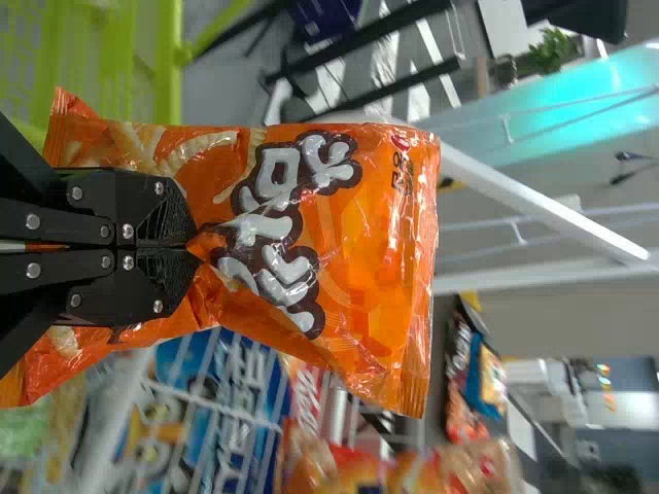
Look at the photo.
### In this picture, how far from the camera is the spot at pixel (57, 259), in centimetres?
Close to 10.2 cm.

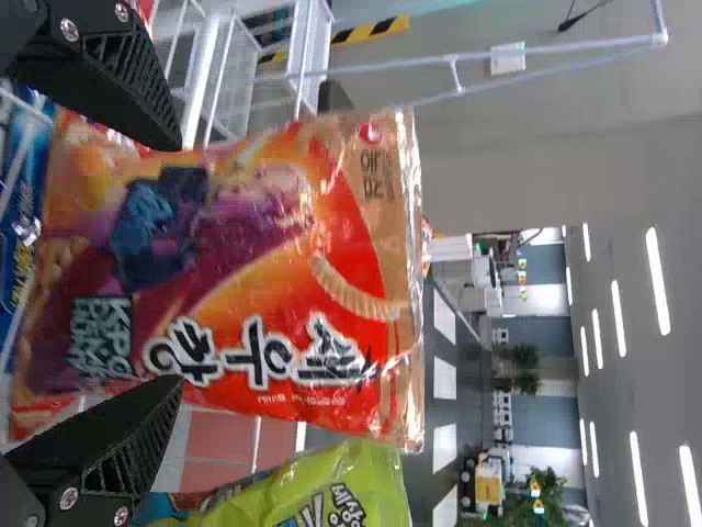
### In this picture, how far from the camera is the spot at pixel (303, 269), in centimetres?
Close to 18.7 cm.

